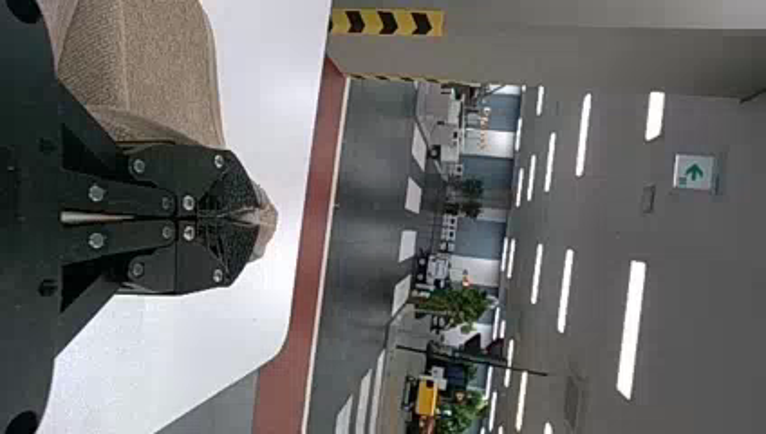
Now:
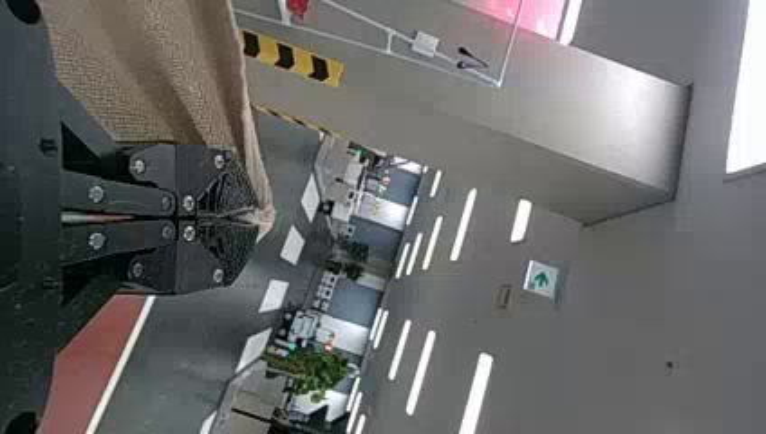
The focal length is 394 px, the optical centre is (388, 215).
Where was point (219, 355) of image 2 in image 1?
[376, 303]
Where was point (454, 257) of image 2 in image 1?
[579, 172]
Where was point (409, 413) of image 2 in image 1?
[560, 331]
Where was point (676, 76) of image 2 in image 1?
out of view
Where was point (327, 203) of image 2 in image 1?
[434, 148]
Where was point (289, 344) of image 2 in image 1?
[429, 286]
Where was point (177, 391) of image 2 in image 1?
[356, 335]
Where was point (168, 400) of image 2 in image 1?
[351, 342]
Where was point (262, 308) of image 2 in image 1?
[401, 257]
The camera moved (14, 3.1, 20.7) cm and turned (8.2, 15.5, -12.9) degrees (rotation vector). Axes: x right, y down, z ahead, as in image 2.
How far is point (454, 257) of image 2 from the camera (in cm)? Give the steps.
In image 1: (579, 172)
Lens distortion: small
With the camera's turn undone = (579, 172) rotated by (-8.2, -15.5, 12.9) degrees = (459, 258)
Parallax in x = 459 - 454 = 5 px, too small to triangulate
Estimated depth: about 638.0 cm
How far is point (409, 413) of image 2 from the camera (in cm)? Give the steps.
In image 1: (560, 331)
Lens distortion: small
With the camera's turn undone = (560, 331) rotated by (-8.2, -15.5, 12.9) degrees = (416, 409)
Parallax in x = 416 - 409 = 7 px, too small to triangulate
Estimated depth: about 579.4 cm
